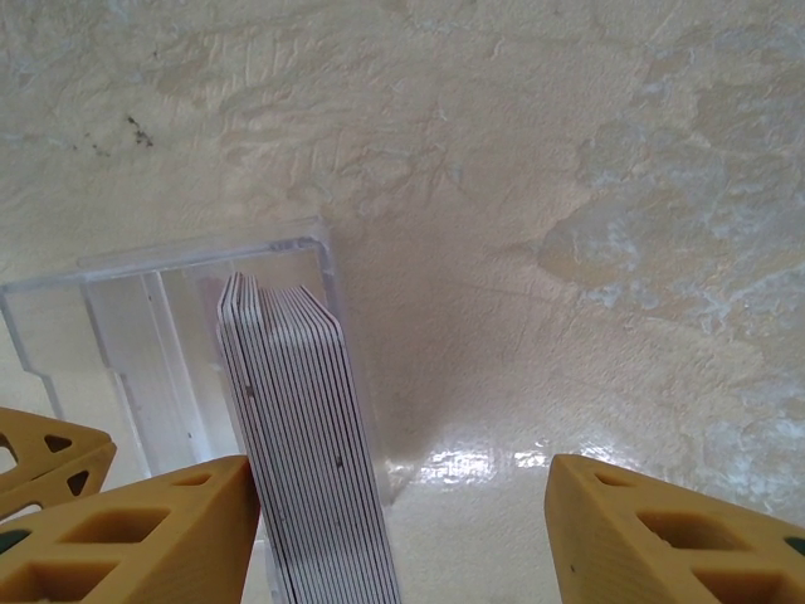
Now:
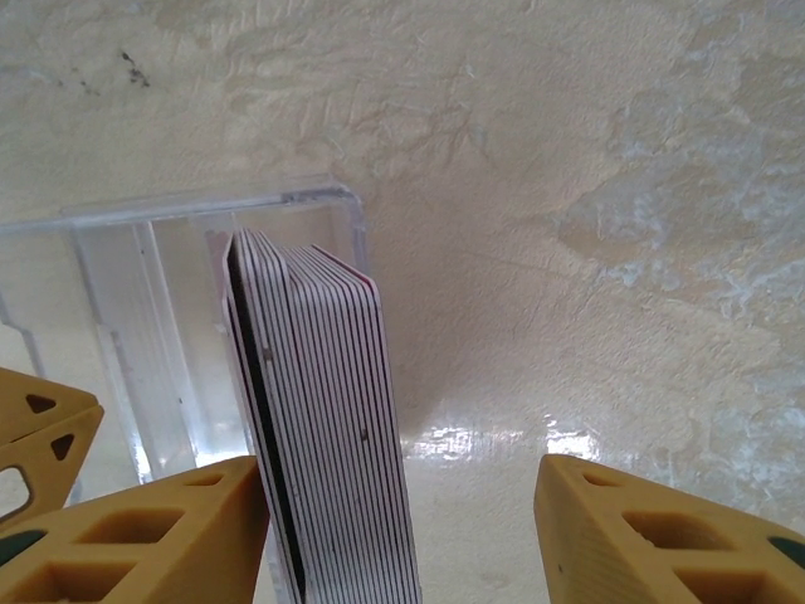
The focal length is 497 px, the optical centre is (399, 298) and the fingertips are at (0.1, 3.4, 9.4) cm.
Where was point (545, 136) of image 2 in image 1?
[517, 170]
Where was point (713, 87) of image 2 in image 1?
[672, 116]
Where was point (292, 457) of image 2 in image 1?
[276, 484]
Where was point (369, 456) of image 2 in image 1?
[344, 481]
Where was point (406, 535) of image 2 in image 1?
[383, 548]
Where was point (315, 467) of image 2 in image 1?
[297, 493]
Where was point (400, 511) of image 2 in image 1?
[376, 529]
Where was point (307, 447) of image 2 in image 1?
[289, 474]
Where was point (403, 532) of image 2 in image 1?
[380, 546]
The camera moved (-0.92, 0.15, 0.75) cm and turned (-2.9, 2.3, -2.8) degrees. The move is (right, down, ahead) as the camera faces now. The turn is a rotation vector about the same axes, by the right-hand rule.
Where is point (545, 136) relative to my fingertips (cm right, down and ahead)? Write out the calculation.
Same point in image 1: (517, 170)
Lens distortion: small
With the camera's turn undone = (517, 170) rotated by (2.9, -2.3, 2.8) degrees = (504, 150)
Disparity in x = 504 - 545 = -41 px
Pixels from centre = 504 - 399 = 105 px
Depth = (focal length * move right - pixels from centre * move ahead) / disparity = (497 * (-0.92) - 105 * 0.75) / (-41) = (-457.24 - 78.75) / (-41) = -535.99 / (-41) = 13.1 cm
Right of the camera = (x - centre x) * depth / focal length = (545 - 399) * 13.1 / 497 = 3.8 cm
Down from the camera = (y - centre y) * depth / focal length = (136 - 298) * 13.1 / 497 = -4.3 cm
Offset = (right, down, depth) - fingertips = (3.8, -4.3, 13.1) - (0.1, 3.4, 9.4) = (3.7, -7.7, 3.7) cm
Is that point where the fingertips would close? no
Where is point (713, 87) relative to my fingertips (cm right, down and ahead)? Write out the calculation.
Same point in image 1: (672, 116)
Lens distortion: small
With the camera's turn undone = (672, 116) rotated by (2.9, -2.3, 2.8) degrees = (661, 104)
Disparity in x = 661 - 713 = -52 px
Pixels from centre = 661 - 399 = 262 px
Depth = (focal length * move right - pixels from centre * move ahead) / disparity = (497 * (-0.92) - 262 * 0.75) / (-52) = (-457.24 - 196.5) / (-52) = -653.74 / (-52) = 12.6 cm
Right of the camera = (x - centre x) * depth / focal length = (713 - 399) * 12.6 / 497 = 8.0 cm
Down from the camera = (y - centre y) * depth / focal length = (87 - 298) * 12.6 / 497 = -5.3 cm
Offset = (right, down, depth) - fingertips = (8.0, -5.3, 12.6) - (0.1, 3.4, 9.4) = (7.9, -8.7, 3.2) cm
Is that point where the fingertips would close? no
